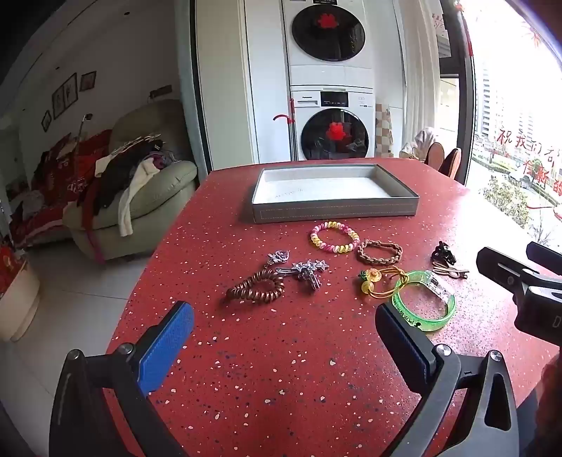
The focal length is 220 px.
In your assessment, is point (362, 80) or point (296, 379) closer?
point (296, 379)

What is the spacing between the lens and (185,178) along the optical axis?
1014 millimetres

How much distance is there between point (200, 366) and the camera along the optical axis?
159 mm

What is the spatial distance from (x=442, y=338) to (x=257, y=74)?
1.597 meters

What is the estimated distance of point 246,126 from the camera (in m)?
1.088

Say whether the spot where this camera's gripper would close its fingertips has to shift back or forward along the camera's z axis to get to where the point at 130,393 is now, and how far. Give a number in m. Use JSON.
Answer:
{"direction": "back", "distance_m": 0.089}

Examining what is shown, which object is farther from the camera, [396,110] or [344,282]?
[396,110]

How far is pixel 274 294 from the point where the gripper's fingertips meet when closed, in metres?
0.088

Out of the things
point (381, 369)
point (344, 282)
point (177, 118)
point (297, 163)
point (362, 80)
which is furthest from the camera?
point (177, 118)

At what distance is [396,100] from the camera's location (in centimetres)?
130.6

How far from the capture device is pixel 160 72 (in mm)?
1371

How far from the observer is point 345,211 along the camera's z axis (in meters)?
0.336

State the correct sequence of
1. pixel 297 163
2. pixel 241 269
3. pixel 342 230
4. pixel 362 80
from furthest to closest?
pixel 362 80, pixel 297 163, pixel 342 230, pixel 241 269

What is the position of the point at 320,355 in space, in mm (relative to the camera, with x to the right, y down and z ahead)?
(32, 97, 162)

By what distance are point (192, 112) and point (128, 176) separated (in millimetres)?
518

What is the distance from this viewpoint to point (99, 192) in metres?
0.839

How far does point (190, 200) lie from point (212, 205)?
0.084 meters

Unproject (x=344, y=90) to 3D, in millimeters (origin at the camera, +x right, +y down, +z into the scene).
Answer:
(411, -1010, 1172)

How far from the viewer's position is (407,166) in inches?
23.79

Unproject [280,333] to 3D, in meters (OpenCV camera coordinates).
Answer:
(-0.003, 0.085, 0.185)

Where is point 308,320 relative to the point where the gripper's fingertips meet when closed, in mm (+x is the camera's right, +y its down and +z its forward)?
(24, 41, 64)

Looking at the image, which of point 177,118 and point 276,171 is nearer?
point 276,171

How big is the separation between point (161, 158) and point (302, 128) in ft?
3.079

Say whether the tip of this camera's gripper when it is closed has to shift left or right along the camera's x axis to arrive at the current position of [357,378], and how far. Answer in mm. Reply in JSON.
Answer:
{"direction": "right", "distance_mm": 59}

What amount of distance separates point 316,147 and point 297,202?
1.257m

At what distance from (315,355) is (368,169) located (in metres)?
0.469

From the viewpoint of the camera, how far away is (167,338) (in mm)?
78
